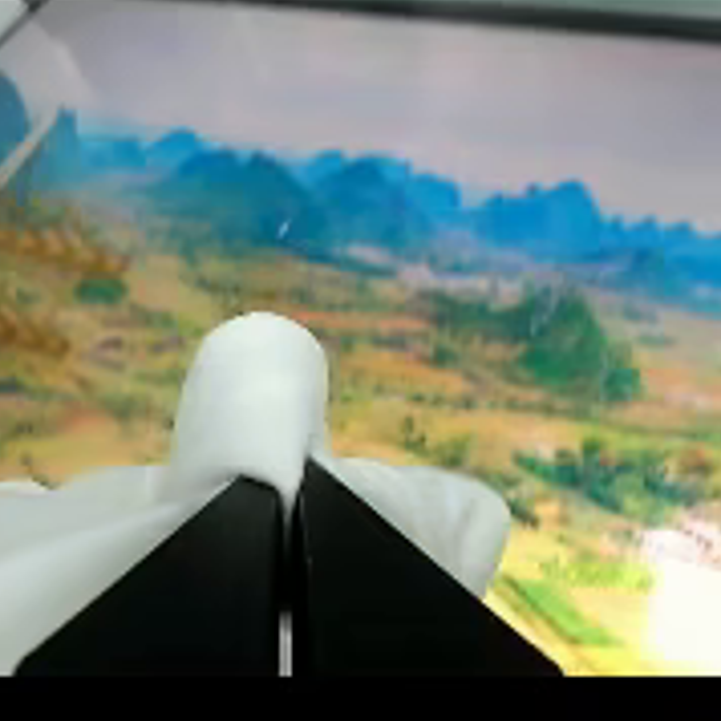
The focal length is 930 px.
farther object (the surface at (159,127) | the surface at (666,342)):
the surface at (159,127)
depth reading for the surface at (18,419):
79.0 cm
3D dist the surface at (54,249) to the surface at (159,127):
17.8 cm
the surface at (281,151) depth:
91.3 cm
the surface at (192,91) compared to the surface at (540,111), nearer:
the surface at (540,111)
